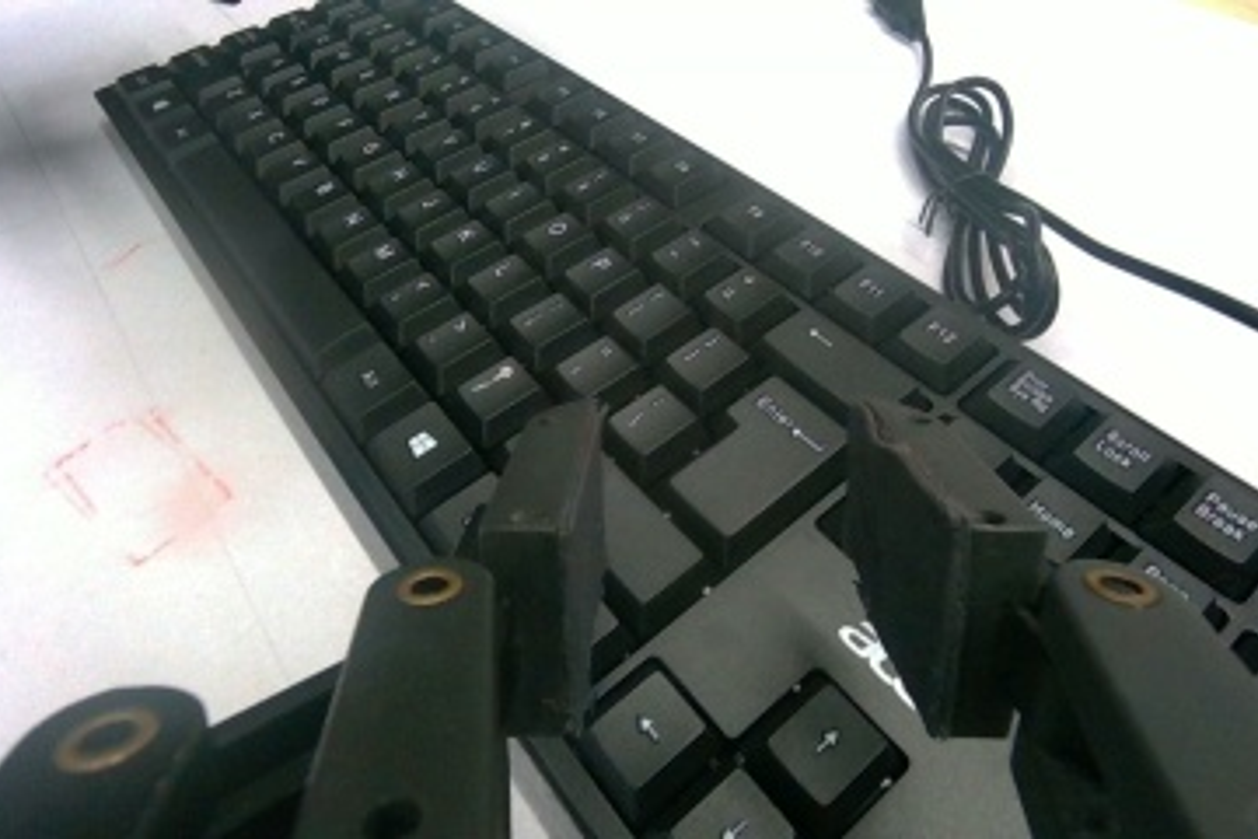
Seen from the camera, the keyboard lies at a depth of 19 centimeters.
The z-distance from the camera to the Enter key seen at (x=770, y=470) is 14 centimeters.
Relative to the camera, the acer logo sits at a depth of 13 centimeters.
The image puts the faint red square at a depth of 17 centimeters.
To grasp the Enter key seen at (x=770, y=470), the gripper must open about 2 centimeters.
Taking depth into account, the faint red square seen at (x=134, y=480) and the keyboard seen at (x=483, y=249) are 10 centimeters apart.
